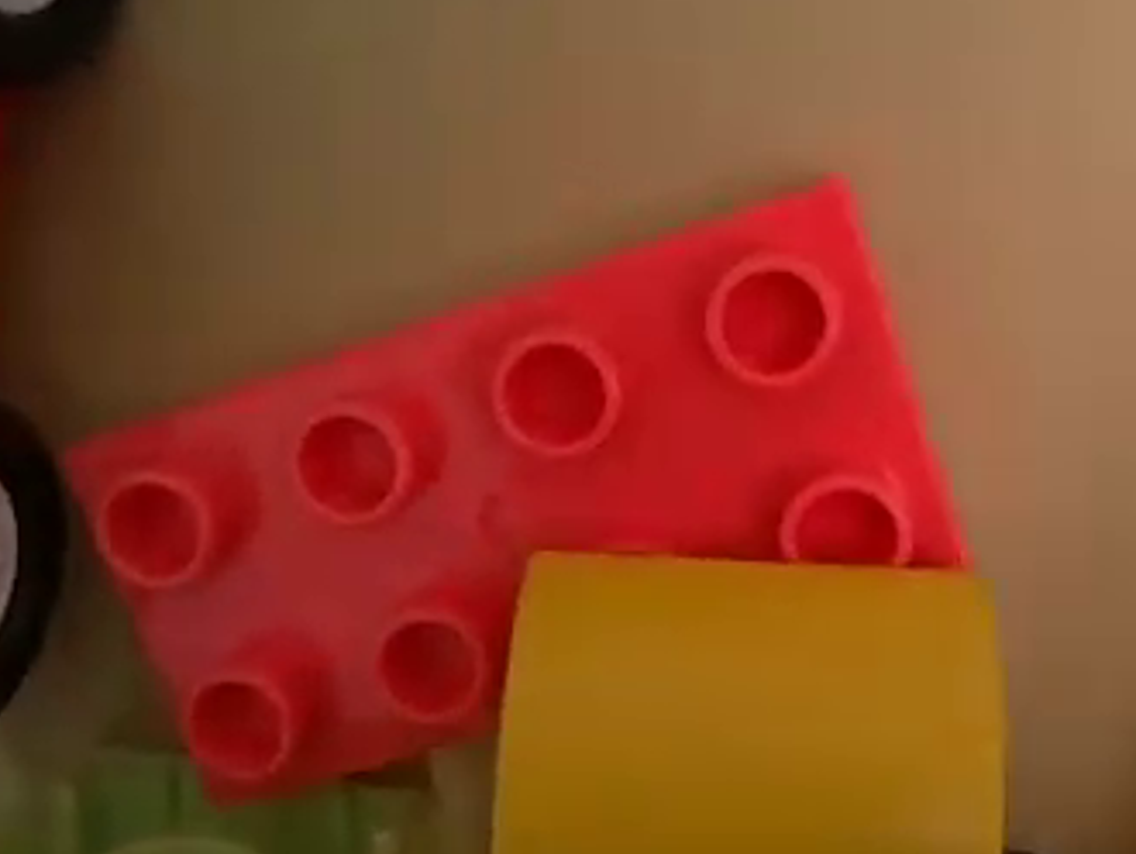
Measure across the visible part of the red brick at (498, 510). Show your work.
Physical size ≈ 6.2 cm
Endpoints: (143, 634), (907, 368)
Size in the image = √((907 − 143)² + (634 − 368)²) = 809 px
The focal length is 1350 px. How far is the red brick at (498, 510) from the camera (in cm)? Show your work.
Depth = focal length × physical size / size in the image = 1350 × 6.2 / 809 = 10.3 cm
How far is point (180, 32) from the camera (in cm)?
10.6
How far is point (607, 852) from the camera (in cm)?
8.3
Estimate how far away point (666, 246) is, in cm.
9.4
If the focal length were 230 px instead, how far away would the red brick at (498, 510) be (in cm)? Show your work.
Depth = focal length × physical size / size in the image = 230 × 6.2 / 809 = 1.8 cm
